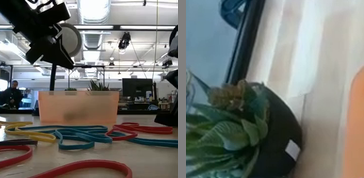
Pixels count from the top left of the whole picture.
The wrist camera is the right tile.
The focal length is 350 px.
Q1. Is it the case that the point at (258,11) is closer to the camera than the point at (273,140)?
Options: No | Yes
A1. No

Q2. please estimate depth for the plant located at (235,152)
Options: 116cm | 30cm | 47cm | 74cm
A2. 30cm

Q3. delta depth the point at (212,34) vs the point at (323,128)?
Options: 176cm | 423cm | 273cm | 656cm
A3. 273cm

